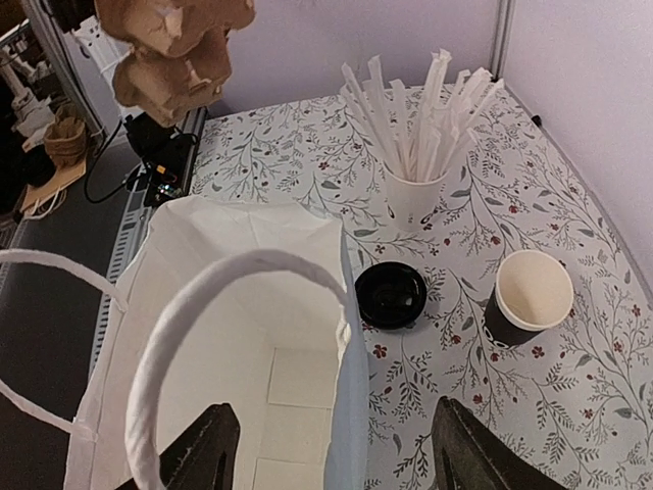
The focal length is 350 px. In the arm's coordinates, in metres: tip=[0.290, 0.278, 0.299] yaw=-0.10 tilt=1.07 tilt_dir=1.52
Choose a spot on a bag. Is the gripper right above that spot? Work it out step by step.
Bag: pixel (268, 346)
Spot straight below the gripper: (357, 450)
Gap right in the picture ≈ -0.099 m
Gap up in the picture ≈ 0.122 m
Picture right, in the arm's axes = (cos(yaw), sin(yaw)) = (cos(-0.10), sin(-0.10)) = (0.995, -0.100)
Picture up, in the arm's axes = (-sin(yaw), cos(yaw)) = (0.100, 0.995)
Move = gap right × picture right + gap up × picture up = -0.099 × (0.995, -0.100) + 0.122 × (0.100, 0.995) = (-0.086, 0.131) m
Target = tip + move = (0.290, 0.278) + (-0.086, 0.131) = (0.204, 0.409) m
Distance to move = √((-0.086)² + 0.131²) = 0.157 m
Lined up (within 0.02 m)? 0.157 ≥ 0.02, so no
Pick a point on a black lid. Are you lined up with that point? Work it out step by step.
Black lid: pixel (391, 290)
Spot straight below the gripper: (357, 450)
Gap right in the picture ≈ 0.051 m
Gap up in the picture ≈ 0.192 m
Picture right, in the arm's axes = (cos(yaw), sin(yaw)) = (cos(-0.10), sin(-0.10)) = (0.995, -0.100)
Picture up, in the arm's axes = (-sin(yaw), cos(yaw)) = (0.100, 0.995)
Move = gap right × picture right + gap up × picture up = 0.051 × (0.995, -0.100) + 0.192 × (0.100, 0.995) = (0.070, 0.186) m
Target = tip + move = (0.290, 0.278) + (0.070, 0.186) = (0.360, 0.464) m
Distance to move = √(0.070² + 0.186²) = 0.199 m
Lined up (within 0.02 m)? 0.199 ≥ 0.02, so no
